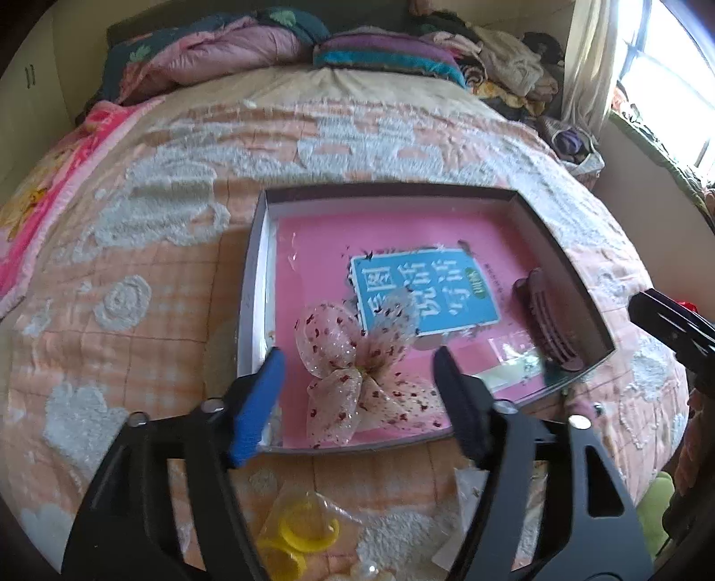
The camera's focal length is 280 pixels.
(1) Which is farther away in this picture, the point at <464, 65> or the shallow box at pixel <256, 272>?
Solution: The point at <464, 65>, I'd say.
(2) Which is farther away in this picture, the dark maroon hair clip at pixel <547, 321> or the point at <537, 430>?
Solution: The dark maroon hair clip at pixel <547, 321>, I'd say.
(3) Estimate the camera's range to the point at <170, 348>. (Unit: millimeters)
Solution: About 178 mm.
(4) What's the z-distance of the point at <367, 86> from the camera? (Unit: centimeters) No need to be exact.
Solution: I'd estimate 64 cm.
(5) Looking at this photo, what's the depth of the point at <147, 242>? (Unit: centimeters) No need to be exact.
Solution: Close to 24 cm.
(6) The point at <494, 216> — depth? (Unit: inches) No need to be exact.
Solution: The point at <494, 216> sits about 12 in away.
